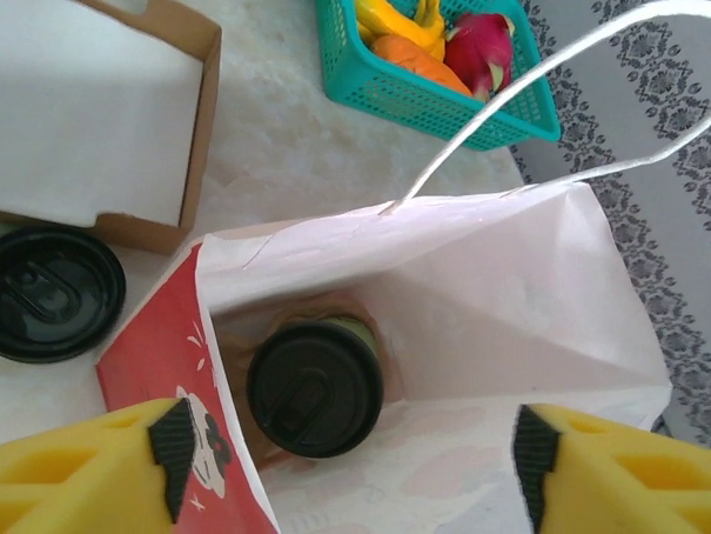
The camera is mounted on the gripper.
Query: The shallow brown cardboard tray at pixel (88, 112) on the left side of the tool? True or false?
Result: True
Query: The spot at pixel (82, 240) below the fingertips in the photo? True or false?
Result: False
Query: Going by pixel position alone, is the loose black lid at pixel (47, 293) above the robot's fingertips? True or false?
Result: True
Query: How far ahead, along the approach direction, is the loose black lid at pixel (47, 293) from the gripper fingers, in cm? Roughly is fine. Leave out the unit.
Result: 19
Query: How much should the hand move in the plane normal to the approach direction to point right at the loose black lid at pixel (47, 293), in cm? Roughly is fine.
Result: left 20, down 8
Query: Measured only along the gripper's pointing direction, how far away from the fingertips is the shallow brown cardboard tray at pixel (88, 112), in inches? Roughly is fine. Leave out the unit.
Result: 12
